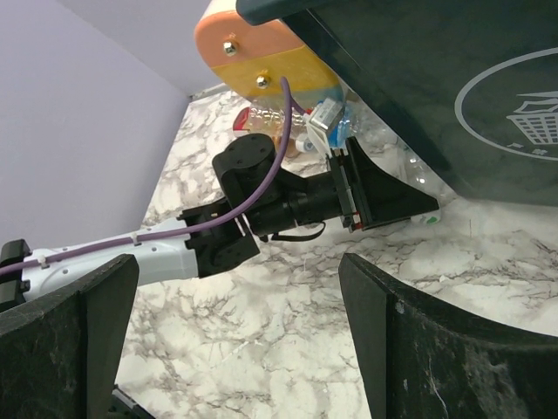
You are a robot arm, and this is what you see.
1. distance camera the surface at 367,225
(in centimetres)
Maybe 41 cm.
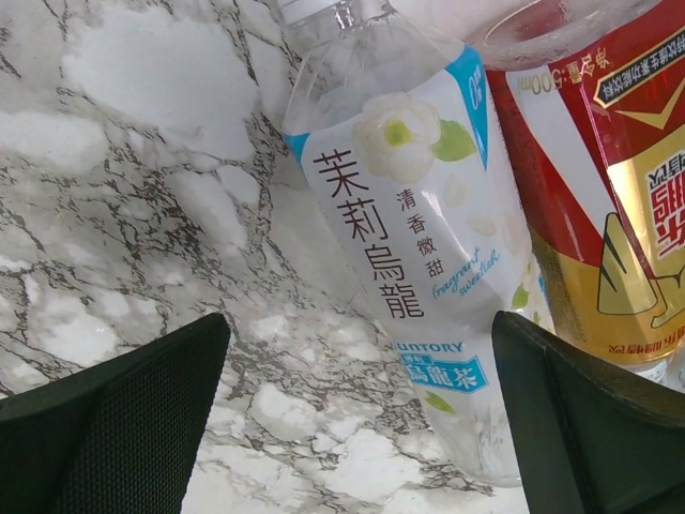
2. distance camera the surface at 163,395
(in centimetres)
Maybe 11 cm.
